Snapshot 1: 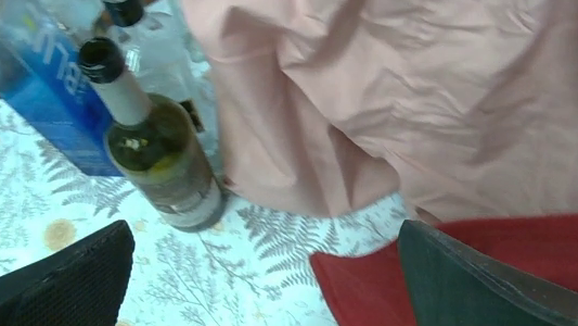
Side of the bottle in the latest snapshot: left.
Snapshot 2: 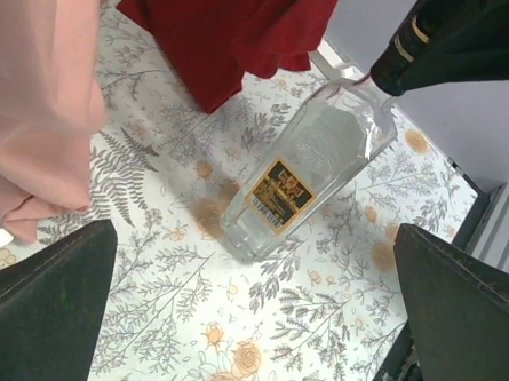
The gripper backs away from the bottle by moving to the left.
